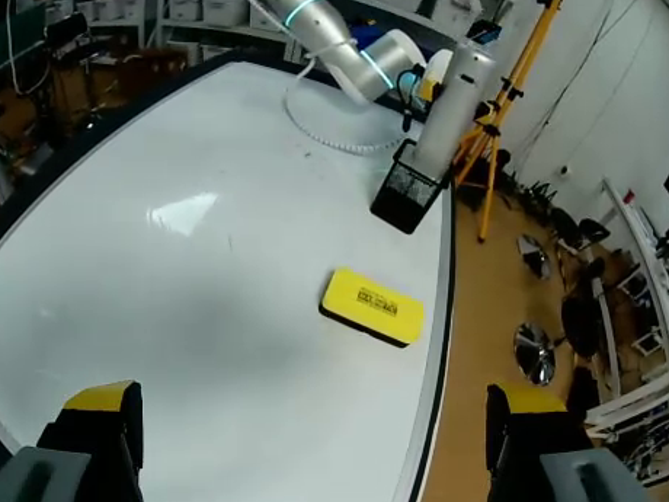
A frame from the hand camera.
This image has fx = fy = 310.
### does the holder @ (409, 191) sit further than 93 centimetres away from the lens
no

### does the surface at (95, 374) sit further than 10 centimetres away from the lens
yes

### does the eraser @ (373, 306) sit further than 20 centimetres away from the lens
yes

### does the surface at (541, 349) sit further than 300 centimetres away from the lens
no

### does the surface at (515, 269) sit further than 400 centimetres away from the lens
no

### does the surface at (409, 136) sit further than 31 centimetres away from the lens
yes

